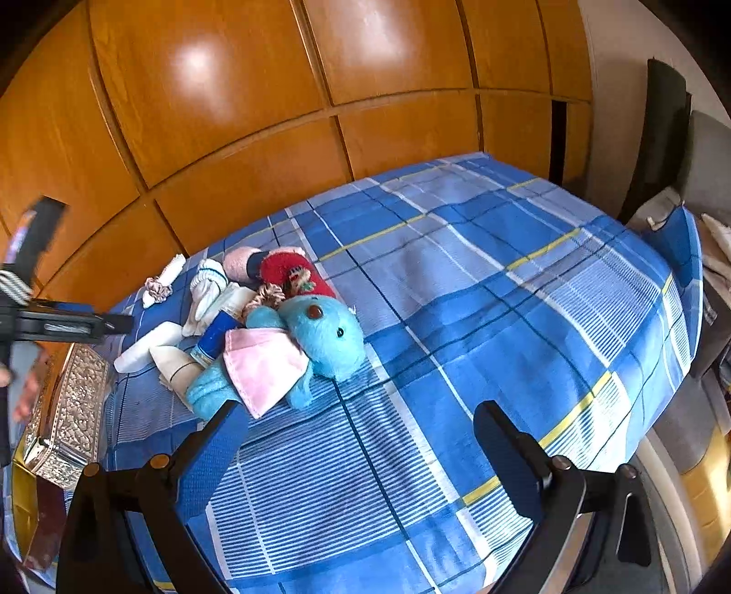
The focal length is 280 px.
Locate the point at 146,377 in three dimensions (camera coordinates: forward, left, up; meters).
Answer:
(0.281, 0.275, -0.075)

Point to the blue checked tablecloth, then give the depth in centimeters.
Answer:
[457,320], 24.2 centimeters

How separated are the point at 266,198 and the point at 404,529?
1.858 feet

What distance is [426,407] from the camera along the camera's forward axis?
0.193 metres

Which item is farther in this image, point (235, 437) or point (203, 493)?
point (235, 437)

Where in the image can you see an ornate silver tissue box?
(69,407)

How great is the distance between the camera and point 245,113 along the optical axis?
376mm

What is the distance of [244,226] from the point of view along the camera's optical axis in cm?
52.2

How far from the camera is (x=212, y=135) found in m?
0.377

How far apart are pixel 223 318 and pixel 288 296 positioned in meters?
0.074

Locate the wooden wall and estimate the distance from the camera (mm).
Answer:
(229, 114), 365 mm

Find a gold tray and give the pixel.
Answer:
(21, 498)

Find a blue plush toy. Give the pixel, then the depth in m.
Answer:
(320, 338), 0.193 m

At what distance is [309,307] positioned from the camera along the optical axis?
188 millimetres

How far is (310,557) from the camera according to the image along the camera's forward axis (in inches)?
5.24

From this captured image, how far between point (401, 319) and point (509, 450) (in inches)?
7.52

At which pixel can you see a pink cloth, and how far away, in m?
(263,366), 0.191 m

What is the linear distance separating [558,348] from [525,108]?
0.815 meters

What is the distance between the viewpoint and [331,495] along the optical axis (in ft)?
0.536

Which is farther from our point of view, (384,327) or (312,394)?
(384,327)

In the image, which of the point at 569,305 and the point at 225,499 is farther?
the point at 569,305

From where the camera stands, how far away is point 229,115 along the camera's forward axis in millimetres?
367

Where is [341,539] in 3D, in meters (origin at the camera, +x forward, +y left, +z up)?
(0.140, 0.011, -0.142)
